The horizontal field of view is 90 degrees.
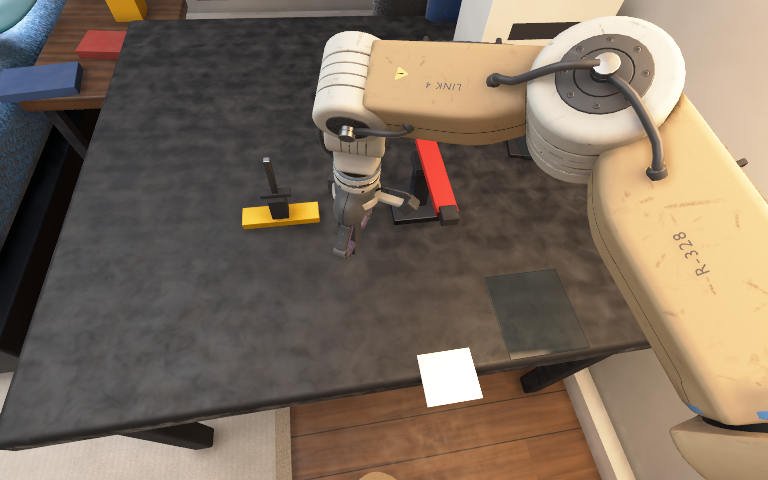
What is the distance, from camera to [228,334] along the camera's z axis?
69.2cm

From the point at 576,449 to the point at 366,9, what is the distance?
2.76 m

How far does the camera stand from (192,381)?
64.6 cm

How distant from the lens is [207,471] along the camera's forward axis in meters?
1.22

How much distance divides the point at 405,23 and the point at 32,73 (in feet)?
4.06

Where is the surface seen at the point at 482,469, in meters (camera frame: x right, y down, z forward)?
(0.331, 0.771, 1.286)

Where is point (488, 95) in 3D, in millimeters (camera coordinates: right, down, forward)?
(77, -107, 283)

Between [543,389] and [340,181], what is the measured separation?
1.33 metres

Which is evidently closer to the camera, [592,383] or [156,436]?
[156,436]

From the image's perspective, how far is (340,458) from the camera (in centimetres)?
127.6

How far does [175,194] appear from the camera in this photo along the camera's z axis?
0.85 metres

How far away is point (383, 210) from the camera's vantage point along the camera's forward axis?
2.833 ft

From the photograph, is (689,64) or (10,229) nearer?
(689,64)

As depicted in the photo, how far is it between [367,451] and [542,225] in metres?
0.95

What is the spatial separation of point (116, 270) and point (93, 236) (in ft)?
0.34

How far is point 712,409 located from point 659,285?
0.227ft

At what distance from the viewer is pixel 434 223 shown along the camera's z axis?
85.4 cm

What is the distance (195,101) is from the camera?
1014mm

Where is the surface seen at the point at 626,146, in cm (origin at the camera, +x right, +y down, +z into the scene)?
(15.2, -5.9, 24.0)

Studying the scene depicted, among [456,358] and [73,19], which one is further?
[73,19]

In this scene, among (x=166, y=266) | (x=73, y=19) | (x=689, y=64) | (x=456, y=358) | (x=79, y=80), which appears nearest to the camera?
(x=456, y=358)

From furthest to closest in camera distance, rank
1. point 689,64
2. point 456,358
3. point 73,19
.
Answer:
point 73,19
point 689,64
point 456,358

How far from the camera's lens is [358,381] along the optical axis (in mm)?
664
